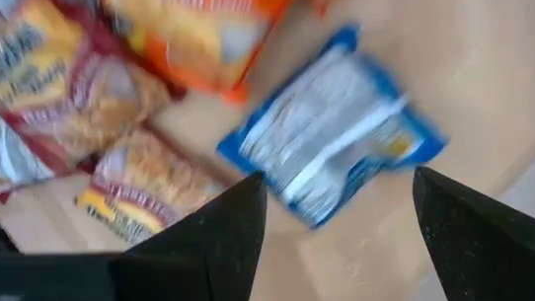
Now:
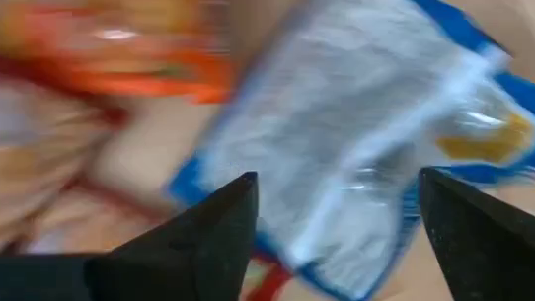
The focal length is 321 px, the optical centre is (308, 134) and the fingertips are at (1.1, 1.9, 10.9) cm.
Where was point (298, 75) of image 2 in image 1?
[299, 101]
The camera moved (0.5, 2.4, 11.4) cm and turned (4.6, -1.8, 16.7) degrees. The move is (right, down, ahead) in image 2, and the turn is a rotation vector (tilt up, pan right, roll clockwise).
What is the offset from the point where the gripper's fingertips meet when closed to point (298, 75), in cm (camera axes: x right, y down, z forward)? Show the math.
In image 1: (299, 101)
Lens distortion: small
Corrected for the turn = (299, 101) rotated by (-4.6, 1.8, -16.7) degrees = (304, 129)
Parallax in y = 129 - 75 = 54 px
Pixels from centre = 129 - 134 = -5 px
Depth = (focal length × move down - pixels from centre × move ahead) / parallax = (321 × 2.4 - (-5) × 11.4) / 54 = (770.4 - (-57)) / 54 = 827.4 / 54 = 15.3 cm
Right of the camera = (x - centre x) × depth / focal length = (298 - 308) × 15.3 / 321 = -0.5 cm
Down from the camera = (y - centre y) × depth / focal length = (75 - 134) × 15.3 / 321 = -2.8 cm
From the fingertips = (right, down, depth) - fingertips = (-0.5, -2.8, 15.3) - (1.1, 1.9, 10.9) = (-1.6, -4.7, 4.4) cm
Is that point where the fingertips would close? no
